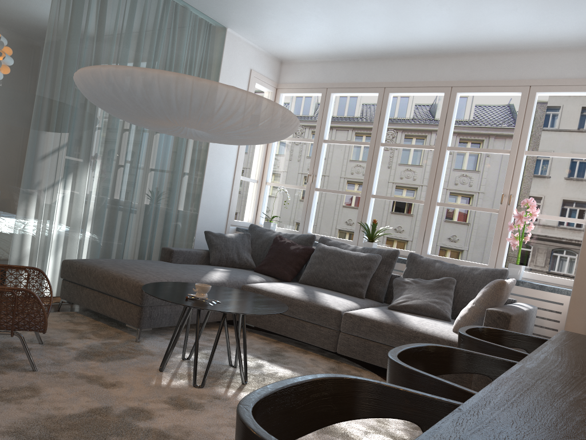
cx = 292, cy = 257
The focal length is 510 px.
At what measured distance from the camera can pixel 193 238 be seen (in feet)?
17.2

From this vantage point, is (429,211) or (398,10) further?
(429,211)

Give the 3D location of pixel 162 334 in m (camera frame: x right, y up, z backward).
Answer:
(-0.95, -0.56, -3.67)

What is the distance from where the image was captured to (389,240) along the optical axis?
205 feet

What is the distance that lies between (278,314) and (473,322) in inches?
56.6

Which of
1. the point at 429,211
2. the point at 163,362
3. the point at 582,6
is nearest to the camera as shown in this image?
the point at 163,362

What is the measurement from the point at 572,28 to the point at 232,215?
3575 mm

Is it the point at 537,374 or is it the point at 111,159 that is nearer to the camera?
the point at 537,374

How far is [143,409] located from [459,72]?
4.10 meters

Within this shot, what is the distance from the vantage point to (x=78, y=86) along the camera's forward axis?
3109 mm

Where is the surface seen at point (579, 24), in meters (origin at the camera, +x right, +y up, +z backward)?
(2.16, 1.75, -3.81)

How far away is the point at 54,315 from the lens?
12.2 ft

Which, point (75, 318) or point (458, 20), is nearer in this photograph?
point (75, 318)

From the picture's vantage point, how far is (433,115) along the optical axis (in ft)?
197

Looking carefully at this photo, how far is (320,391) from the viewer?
40.3 inches

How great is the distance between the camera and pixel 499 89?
178 inches

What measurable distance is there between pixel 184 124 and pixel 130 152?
1.54m

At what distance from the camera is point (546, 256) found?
2092 inches

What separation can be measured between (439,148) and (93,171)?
312 centimetres

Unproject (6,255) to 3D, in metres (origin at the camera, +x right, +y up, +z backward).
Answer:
(-2.10, 0.02, -3.71)

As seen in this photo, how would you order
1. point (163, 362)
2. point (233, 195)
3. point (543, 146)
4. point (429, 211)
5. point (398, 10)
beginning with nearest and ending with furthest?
1. point (163, 362)
2. point (398, 10)
3. point (429, 211)
4. point (233, 195)
5. point (543, 146)

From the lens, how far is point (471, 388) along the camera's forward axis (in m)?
3.12

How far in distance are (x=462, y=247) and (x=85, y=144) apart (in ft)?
188
